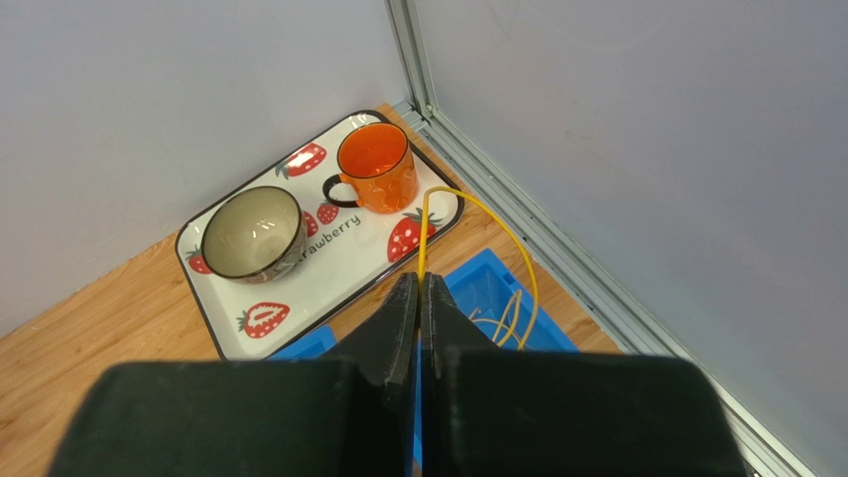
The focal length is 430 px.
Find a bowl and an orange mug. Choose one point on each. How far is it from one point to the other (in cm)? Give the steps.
Bowl: at (254, 234), depth ≈ 55.6 cm
Orange mug: at (375, 151), depth ≈ 54.7 cm
Gap in the image plane ≈ 19.0 cm
Depth gap = 55.6 − 54.7 = 0.9 cm
Total distance = √(gap in the image plane² + depth gap²) = √(19.0² + 0.9²) = 19.0 cm
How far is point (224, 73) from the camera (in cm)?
51.6
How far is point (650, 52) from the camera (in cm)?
28.7
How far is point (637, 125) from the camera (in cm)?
33.7
